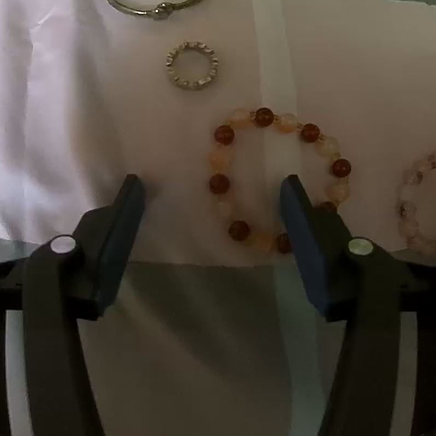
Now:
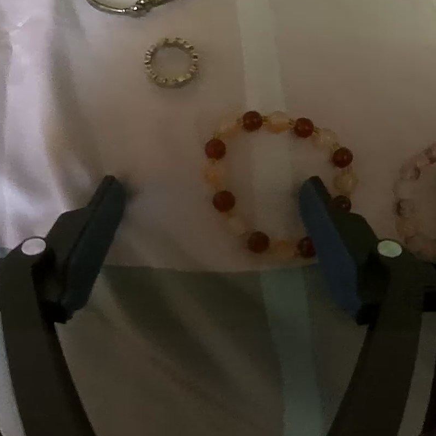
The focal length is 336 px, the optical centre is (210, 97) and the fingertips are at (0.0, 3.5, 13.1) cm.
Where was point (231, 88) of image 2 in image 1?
[248, 92]
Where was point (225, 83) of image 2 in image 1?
[243, 87]
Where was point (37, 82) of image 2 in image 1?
[59, 79]
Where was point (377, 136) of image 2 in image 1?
[381, 140]
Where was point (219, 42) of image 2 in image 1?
[237, 47]
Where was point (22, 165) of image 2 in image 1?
[43, 161]
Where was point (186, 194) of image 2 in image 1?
[205, 192]
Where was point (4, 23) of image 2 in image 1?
[24, 20]
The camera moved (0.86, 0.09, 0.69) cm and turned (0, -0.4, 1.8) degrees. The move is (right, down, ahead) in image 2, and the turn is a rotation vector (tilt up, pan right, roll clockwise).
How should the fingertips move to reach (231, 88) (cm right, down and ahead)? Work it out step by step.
In image 1: (248, 92)
Lens distortion: small
Corrected for the turn = (248, 92) rotated by (0, 0.4, -1.8) degrees = (250, 91)
Shift in x = 250 - 231 = 19 px
Pixels from centre = 250 - 210 = 40 px
Depth = (focal length * move right - pixels from centre * move ahead) / shift = (336 * 0.86 - 40 * 0.69) / 19 = (288.96 - 27.6) / 19 = 261.36 / 19 = 13.8 cm
Right of the camera = (x - centre x) * depth / focal length = (231 - 210) * 13.8 / 336 = 0.9 cm
Down from the camera = (y - centre y) * depth / focal length = (88 - 97) * 13.8 / 336 = -0.4 cm
Offset = (right, down, depth) - fingertips = (0.9, -0.4, 13.8) - (0.0, 3.5, 13.1) = (0.9, -3.9, 0.7) cm
Between the fingers? no
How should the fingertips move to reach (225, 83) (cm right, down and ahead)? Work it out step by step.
In image 1: (243, 87)
Lens distortion: small
Corrected for the turn = (243, 87) rotated by (0, 0.4, -1.8) degrees = (245, 86)
Shift in x = 245 - 225 = 20 px
Pixels from centre = 245 - 210 = 35 px
Depth = (focal length * move right - pixels from centre * move ahead) / shift = (336 * 0.86 - 35 * 0.69) / 20 = (288.96 - 24.15) / 20 = 264.81 / 20 = 13.2 cm
Right of the camera = (x - centre x) * depth / focal length = (225 - 210) * 13.2 / 336 = 0.6 cm
Down from the camera = (y - centre y) * depth / focal length = (83 - 97) * 13.2 / 336 = -0.5 cm
Offset = (right, down, depth) - fingertips = (0.6, -0.5, 13.2) - (0.0, 3.5, 13.1) = (0.6, -4.0, 0.1) cm
Between the fingers? no
